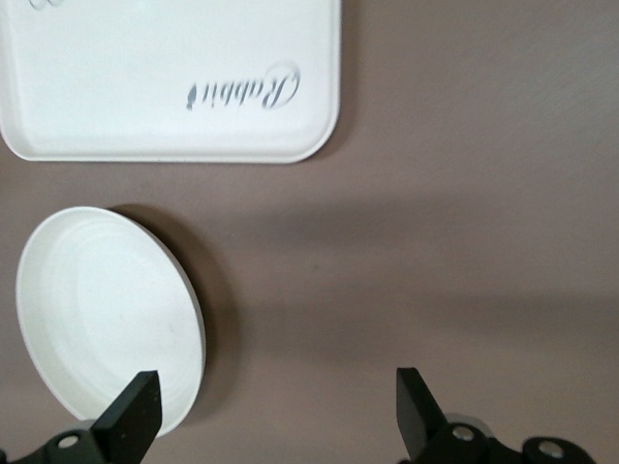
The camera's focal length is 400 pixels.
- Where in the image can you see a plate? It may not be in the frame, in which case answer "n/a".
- <104, 313>
